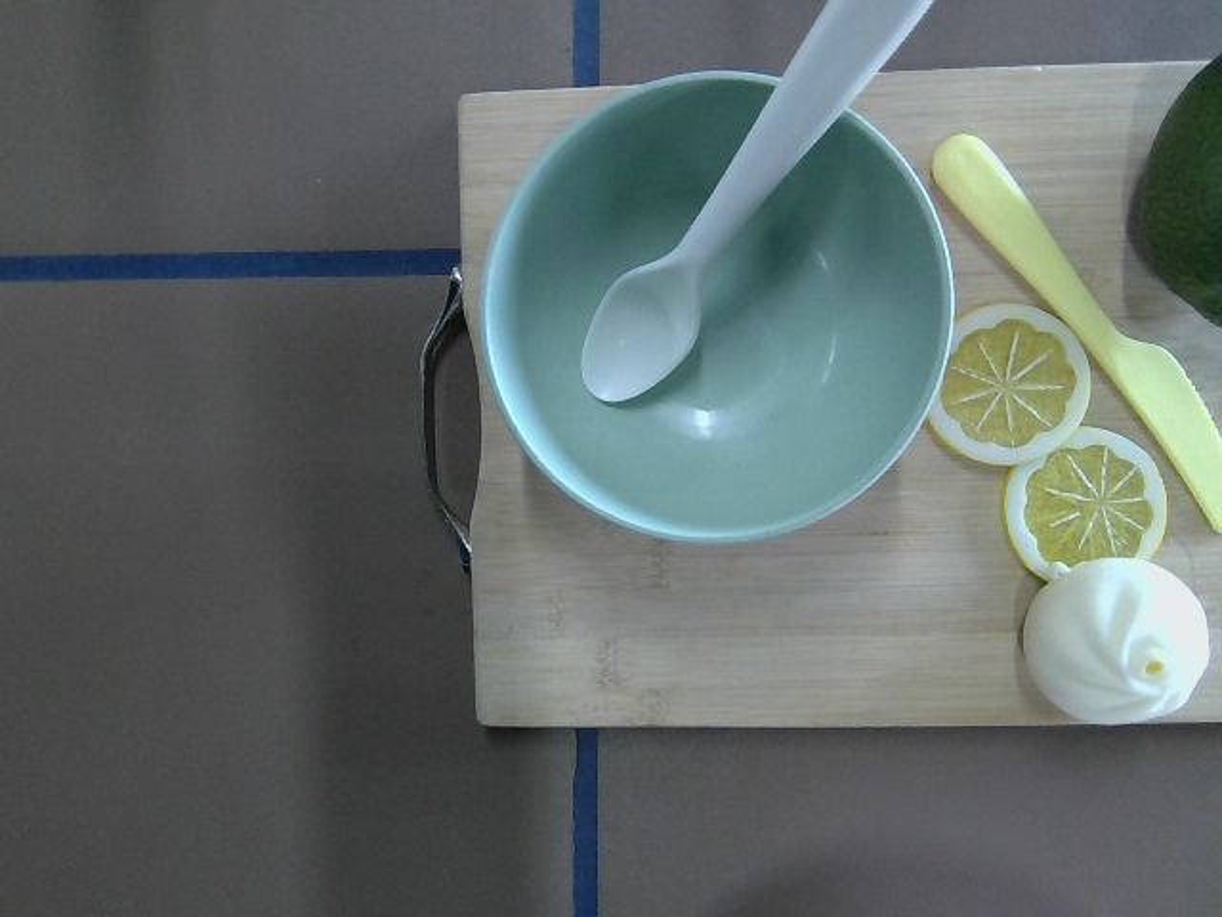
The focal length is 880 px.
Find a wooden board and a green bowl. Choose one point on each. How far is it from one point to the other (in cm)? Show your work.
Wooden board: pixel (669, 650), depth ≈ 33.3 cm
Green bowl: pixel (820, 383), depth ≈ 29.2 cm
Gap in the image plane ≈ 10.8 cm
Depth gap = 33.3 − 29.2 = 4.1 cm
Straight-line distance = √(gap in the image plane² + depth gap²) = √(10.8² + 4.1²) = 11.6 cm
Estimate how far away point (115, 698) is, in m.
0.36
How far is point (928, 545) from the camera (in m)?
0.33
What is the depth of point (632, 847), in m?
0.35
